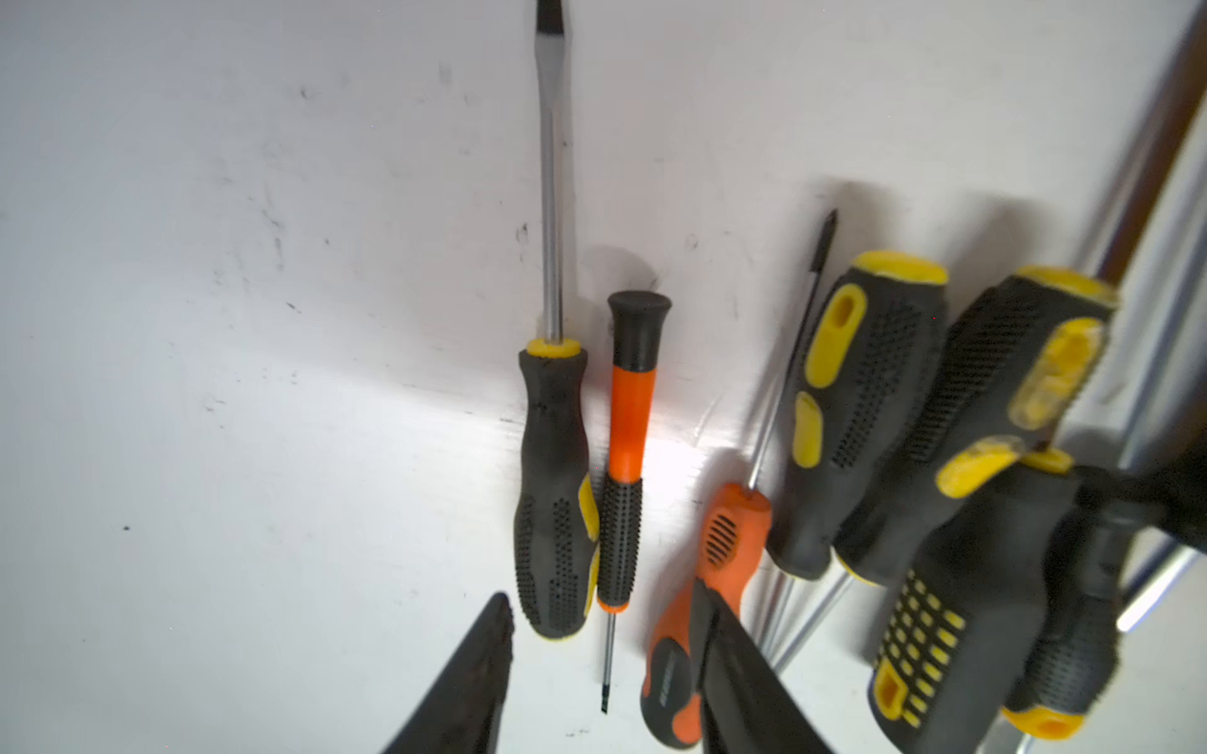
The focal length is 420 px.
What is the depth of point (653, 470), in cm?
12.9
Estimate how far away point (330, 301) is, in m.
0.122
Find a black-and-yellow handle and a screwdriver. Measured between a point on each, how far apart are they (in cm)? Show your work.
Black-and-yellow handle: pixel (865, 372), depth ~ 9.0 cm
Screwdriver: pixel (639, 307), depth ~ 10.0 cm
Gap across the image ~ 4.9 cm
Depth gap = 10.0 - 9.0 = 1.0 cm
Total distance = sqrt(gap across the image**2 + depth gap**2) = sqrt(4.9**2 + 1.0**2) = 5.0 cm
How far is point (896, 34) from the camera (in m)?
0.089
